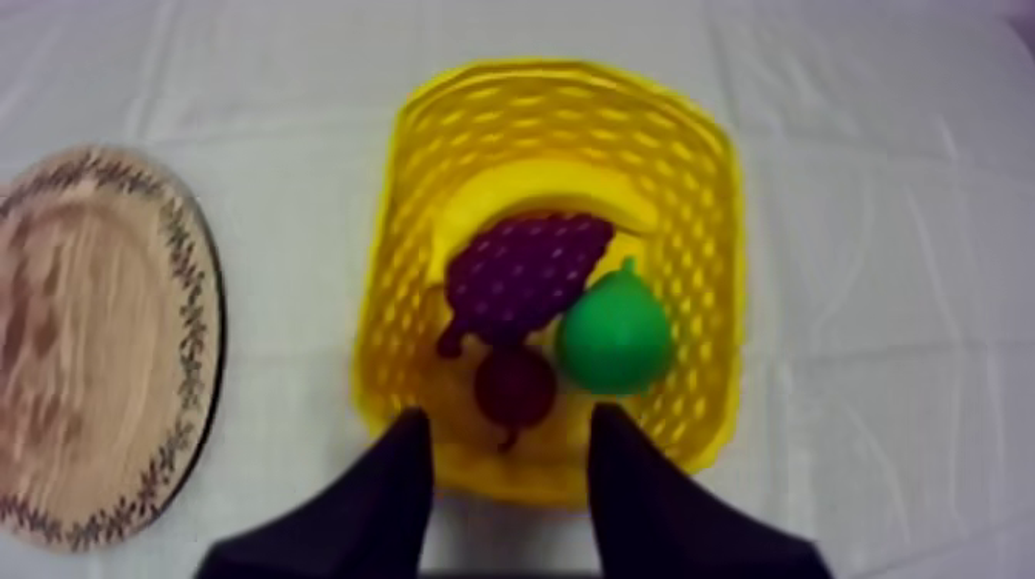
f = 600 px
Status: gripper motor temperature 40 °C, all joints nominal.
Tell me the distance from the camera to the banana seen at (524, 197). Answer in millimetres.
353
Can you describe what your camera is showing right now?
My gripper is over a yellow basket of colourful toy-like fruit on a white cloth, with a decorated wooden-looking plate off to the left.
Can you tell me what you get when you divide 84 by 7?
It's 12
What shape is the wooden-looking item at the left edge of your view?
Round
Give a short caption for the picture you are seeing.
Fruit basket beneath a robot gripper
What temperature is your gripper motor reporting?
My gripper motor is reporting 40 °C.
